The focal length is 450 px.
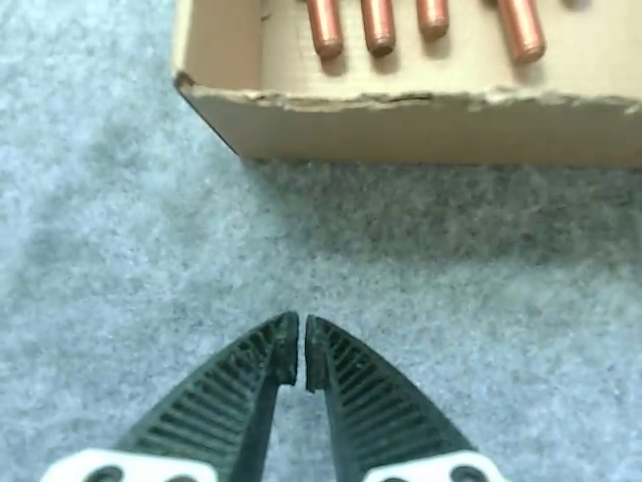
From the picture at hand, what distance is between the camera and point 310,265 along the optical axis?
14.2 cm

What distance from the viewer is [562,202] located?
13.8 cm

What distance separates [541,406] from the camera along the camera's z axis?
0.425 ft

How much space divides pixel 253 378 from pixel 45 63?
14.1cm

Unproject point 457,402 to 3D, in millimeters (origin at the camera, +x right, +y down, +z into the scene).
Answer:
(36, 47, 132)

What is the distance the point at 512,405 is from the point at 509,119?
8.0cm

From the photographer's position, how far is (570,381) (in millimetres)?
130

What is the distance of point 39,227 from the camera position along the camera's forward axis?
0.151 metres

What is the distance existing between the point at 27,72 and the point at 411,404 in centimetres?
17.1

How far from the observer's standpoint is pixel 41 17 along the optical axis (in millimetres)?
165

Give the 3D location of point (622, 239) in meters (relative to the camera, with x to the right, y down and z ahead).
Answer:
(0.086, -0.001, 0.135)

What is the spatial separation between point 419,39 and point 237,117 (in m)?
0.075

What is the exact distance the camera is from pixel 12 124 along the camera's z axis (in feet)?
0.521

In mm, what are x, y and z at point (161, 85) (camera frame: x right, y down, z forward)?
(-59, -54, 156)

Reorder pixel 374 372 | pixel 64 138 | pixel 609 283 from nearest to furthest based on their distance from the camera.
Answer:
pixel 374 372 < pixel 609 283 < pixel 64 138

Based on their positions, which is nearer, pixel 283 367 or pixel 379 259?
pixel 283 367

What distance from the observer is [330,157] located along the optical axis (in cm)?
14.0

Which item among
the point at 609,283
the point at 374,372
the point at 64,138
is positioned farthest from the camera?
the point at 64,138

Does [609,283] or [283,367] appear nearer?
[283,367]

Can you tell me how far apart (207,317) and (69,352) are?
0.149 ft

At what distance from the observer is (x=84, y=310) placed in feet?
0.477

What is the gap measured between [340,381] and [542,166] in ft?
0.301
